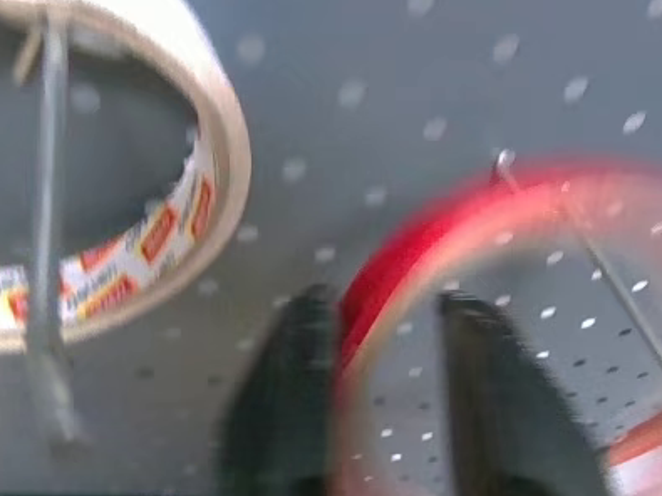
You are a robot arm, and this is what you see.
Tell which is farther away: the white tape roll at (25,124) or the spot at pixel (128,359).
The spot at pixel (128,359).
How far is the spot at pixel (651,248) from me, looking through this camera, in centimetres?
24.0 cm.
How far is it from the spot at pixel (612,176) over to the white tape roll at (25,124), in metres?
0.163 m.
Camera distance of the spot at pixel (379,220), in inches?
7.6 in.
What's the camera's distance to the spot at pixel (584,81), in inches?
6.8 in.
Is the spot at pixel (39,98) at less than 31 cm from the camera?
Yes.
